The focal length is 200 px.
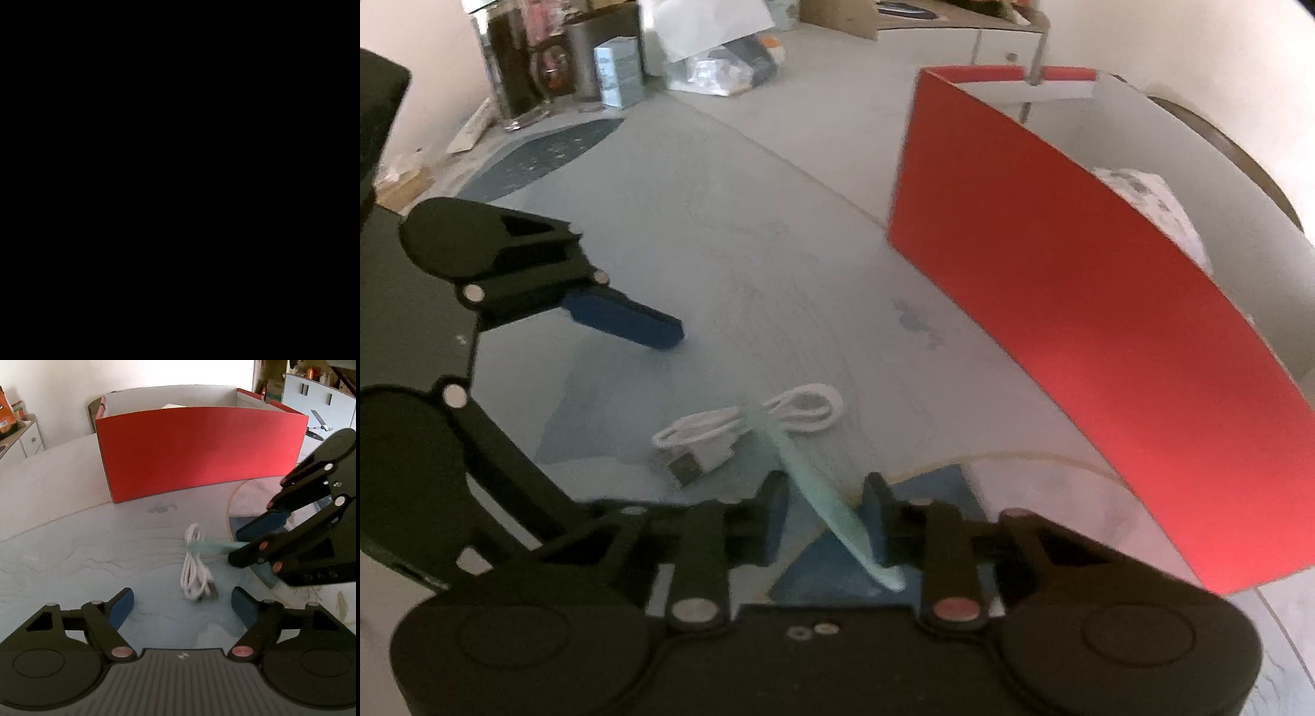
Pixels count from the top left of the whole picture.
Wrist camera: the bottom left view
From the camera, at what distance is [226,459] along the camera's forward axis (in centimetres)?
23.6

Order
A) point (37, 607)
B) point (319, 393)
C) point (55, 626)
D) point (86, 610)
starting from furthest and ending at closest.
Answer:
point (319, 393) → point (37, 607) → point (86, 610) → point (55, 626)

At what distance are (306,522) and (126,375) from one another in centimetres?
111.7

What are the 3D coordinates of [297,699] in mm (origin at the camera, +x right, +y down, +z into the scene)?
(30, 40, 32)

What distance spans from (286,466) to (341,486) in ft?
0.695

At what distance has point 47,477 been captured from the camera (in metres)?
0.307

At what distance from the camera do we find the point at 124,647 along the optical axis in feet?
0.201

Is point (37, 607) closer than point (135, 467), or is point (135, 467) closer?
point (37, 607)

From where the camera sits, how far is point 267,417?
0.199 m

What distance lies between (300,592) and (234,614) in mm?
68

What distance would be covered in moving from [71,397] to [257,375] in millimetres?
2638

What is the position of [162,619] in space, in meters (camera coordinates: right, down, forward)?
(-0.012, 0.062, 0.150)

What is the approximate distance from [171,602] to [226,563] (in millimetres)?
61

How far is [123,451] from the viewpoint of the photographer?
7.62 inches

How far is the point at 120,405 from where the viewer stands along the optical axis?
0.313m

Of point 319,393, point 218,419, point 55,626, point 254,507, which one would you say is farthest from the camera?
point 319,393

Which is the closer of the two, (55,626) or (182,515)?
(55,626)

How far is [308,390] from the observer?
4.840 ft

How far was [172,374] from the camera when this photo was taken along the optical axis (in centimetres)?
85.3

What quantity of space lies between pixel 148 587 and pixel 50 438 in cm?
111.4

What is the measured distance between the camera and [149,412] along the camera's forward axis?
6.62 inches

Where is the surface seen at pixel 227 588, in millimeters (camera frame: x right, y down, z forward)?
(41, 42, 165)

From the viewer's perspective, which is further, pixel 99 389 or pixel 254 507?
pixel 99 389
